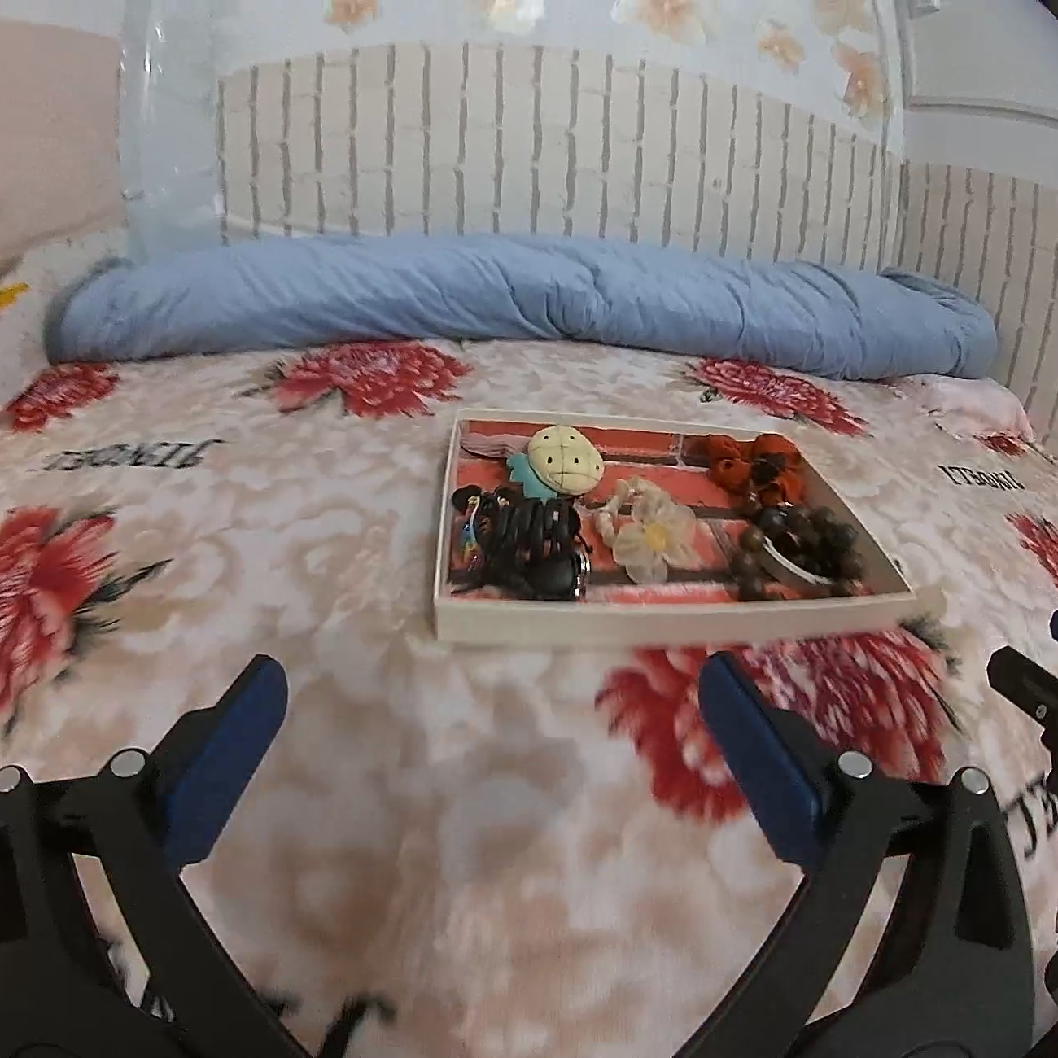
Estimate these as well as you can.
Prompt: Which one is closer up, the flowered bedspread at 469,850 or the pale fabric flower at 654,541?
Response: That's the flowered bedspread.

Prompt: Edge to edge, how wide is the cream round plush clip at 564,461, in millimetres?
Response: About 60 mm.

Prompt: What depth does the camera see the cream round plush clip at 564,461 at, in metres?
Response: 0.370 m from the camera.

